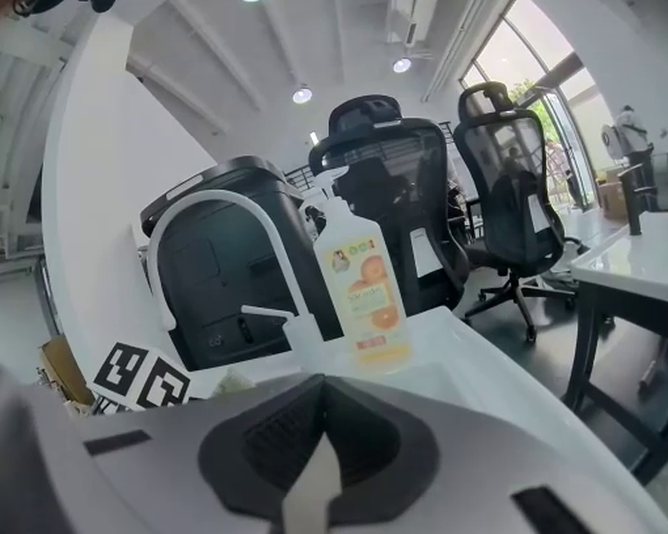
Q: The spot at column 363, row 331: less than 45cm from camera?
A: yes
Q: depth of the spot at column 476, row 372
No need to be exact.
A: around 19cm
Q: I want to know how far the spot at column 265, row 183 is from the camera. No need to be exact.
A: around 58cm
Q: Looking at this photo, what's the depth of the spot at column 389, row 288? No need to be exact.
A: around 26cm
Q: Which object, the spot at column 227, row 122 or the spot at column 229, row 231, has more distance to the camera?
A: the spot at column 227, row 122
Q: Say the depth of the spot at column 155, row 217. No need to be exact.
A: around 47cm
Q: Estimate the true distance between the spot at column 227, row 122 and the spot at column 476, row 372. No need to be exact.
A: around 663cm
